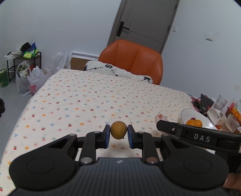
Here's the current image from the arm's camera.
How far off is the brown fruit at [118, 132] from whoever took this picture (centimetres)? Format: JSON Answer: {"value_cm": 14}
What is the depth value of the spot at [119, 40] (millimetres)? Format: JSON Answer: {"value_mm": 803}
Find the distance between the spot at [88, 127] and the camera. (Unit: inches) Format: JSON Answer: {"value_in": 9}
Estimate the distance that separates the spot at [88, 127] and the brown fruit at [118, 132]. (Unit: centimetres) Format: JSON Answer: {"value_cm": 10}
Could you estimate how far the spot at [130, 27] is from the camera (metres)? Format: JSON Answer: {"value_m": 1.39}
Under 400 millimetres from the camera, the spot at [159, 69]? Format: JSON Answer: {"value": false}
